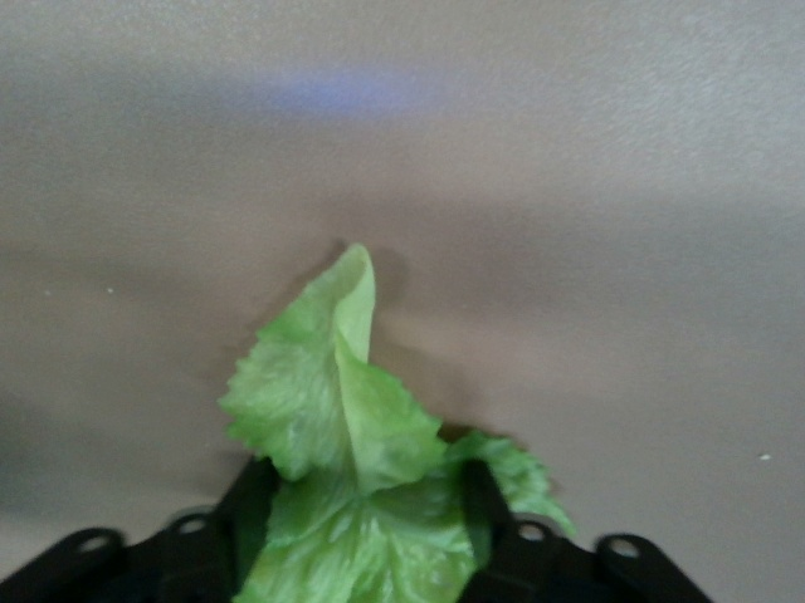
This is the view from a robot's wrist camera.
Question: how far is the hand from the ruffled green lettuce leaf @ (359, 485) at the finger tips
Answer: From the end effector fingertips to the ruffled green lettuce leaf @ (359, 485) it is 1.2 inches.

